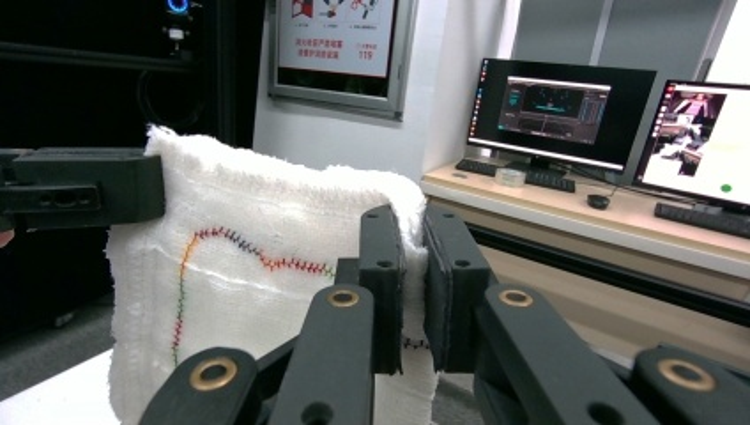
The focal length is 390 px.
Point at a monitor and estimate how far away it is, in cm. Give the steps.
Pixel: (556, 110)
Opposite edges: (557, 161), (564, 64)
Span in pixels = sqrt((564 - 557)^2 + (161 - 64)^2) = 97 px
True span ≈ 35.8 cm
Depth = focal length * true span / span in pixels = 390 * 35.8 / 97 = 143.9 cm
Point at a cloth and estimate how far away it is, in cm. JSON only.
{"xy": [221, 268], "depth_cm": 12.9}
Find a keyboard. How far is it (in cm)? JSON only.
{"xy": [726, 224], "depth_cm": 110.9}
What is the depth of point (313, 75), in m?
1.468
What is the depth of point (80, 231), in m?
1.389
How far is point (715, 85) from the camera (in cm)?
115.3
